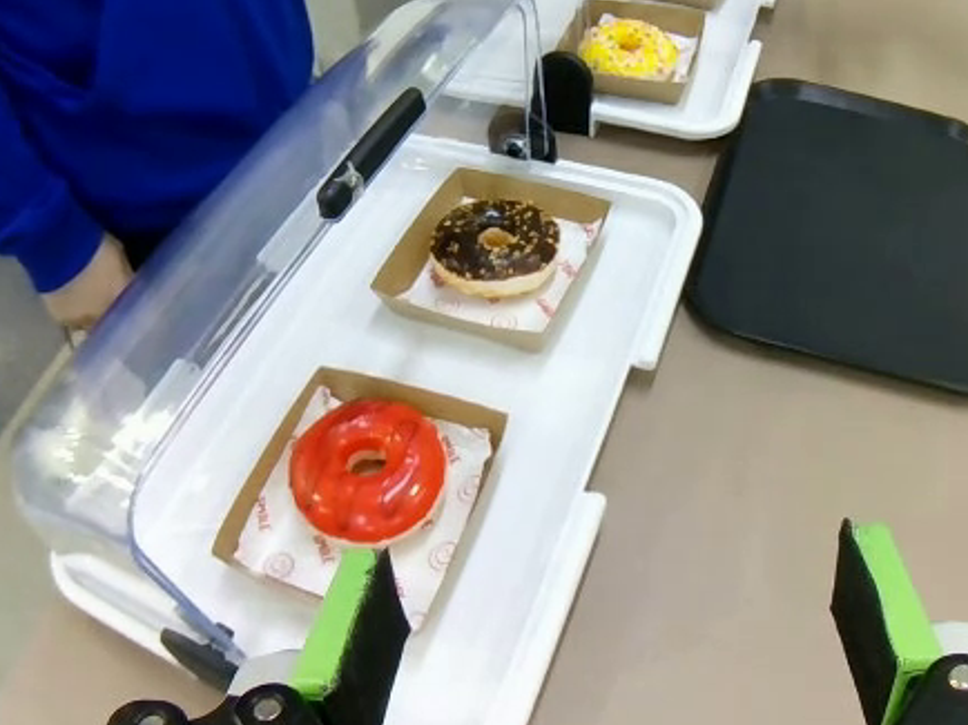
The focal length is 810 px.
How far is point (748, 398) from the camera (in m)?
0.520
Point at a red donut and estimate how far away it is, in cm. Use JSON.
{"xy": [369, 467], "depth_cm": 45.9}
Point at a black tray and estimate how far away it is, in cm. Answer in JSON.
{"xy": [859, 242], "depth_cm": 62.1}
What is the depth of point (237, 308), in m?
0.328
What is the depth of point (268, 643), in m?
0.402
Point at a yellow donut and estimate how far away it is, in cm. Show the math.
Position in the image: (623, 47)
Opposite edges: (582, 40), (676, 56)
Size in pixels = √((676 - 582)² + (56 - 40)²) = 95 px
True size ≈ 9.3 cm
Depth = focal length · true size / size in pixels = 810 · 9.3 / 95 = 79.3 cm
